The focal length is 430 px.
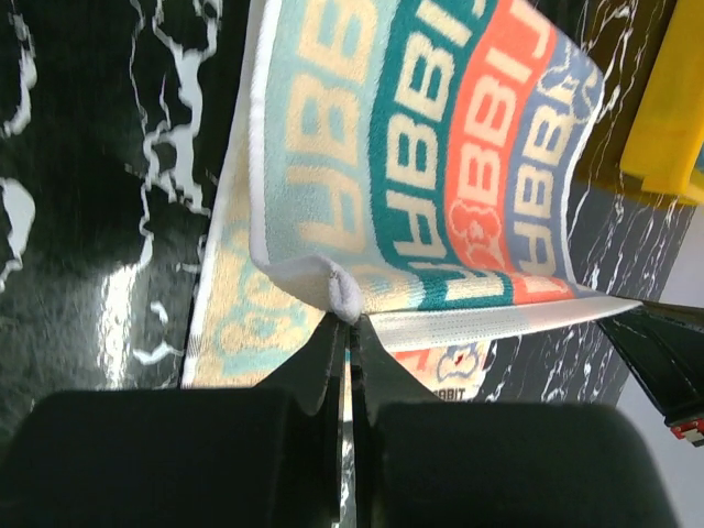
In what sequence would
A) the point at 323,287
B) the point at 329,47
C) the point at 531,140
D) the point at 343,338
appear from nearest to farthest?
the point at 343,338 < the point at 323,287 < the point at 329,47 < the point at 531,140

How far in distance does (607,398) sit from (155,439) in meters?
0.745

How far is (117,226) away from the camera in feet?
0.553

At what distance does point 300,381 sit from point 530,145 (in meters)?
0.273

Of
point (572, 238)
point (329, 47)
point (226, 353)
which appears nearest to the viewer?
point (329, 47)

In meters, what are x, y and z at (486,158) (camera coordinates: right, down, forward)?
(0.085, -0.070, 0.274)

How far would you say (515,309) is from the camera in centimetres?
20.9

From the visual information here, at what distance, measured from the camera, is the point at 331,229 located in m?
0.207

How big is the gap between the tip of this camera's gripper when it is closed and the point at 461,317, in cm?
5.7

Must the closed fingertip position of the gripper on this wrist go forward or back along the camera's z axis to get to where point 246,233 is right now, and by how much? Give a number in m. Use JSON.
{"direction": "forward", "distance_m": 0.054}

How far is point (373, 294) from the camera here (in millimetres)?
157

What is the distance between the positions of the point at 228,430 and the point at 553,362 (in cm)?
50.3

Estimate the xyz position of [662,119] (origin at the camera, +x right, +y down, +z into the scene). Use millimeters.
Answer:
(274, -132, 376)

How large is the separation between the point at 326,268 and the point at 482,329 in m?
0.084

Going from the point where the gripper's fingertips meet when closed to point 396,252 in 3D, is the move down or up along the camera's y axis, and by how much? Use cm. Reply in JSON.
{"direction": "up", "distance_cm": 2.8}

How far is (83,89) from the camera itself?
0.148 meters

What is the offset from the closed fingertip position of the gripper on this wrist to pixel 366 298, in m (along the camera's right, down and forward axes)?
(0.007, -0.008, 0.005)

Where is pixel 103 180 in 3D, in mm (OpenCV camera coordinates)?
(-95, -33, 161)

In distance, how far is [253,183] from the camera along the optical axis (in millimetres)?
186

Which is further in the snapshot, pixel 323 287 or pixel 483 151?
pixel 483 151

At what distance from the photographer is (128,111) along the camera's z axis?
0.158 metres

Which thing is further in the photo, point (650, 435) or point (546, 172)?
point (650, 435)

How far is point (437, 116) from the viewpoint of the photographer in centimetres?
23.9

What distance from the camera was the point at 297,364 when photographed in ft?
0.309

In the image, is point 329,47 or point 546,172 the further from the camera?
point 546,172

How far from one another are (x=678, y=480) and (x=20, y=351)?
0.869 m

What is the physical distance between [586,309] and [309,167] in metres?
0.178
